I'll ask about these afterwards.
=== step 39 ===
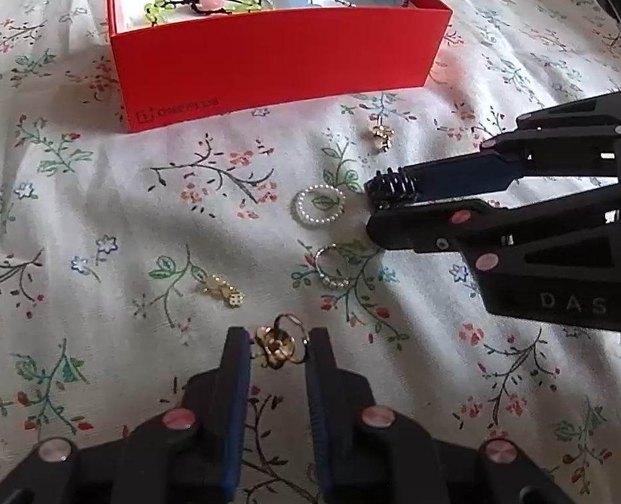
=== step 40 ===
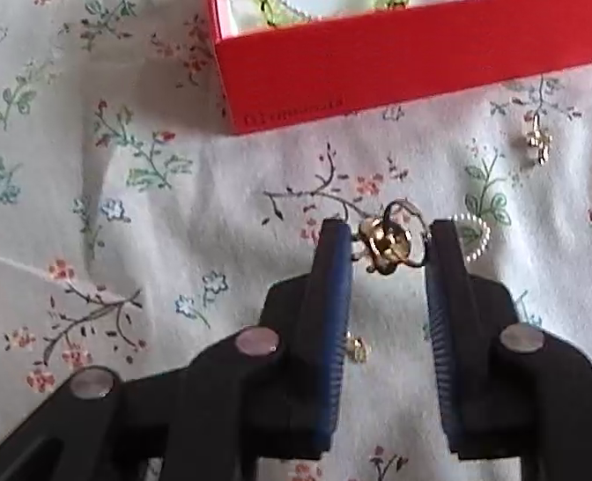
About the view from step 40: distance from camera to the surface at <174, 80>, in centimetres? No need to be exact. 23 centimetres
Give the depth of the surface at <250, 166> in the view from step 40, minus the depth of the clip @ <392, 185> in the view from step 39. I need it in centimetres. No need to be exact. 4 centimetres
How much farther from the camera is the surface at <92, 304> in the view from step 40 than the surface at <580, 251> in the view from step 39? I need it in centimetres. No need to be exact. 10 centimetres
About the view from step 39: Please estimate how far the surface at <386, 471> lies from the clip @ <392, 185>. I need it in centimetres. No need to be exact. 13 centimetres
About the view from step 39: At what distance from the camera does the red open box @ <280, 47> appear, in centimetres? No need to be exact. 17 centimetres
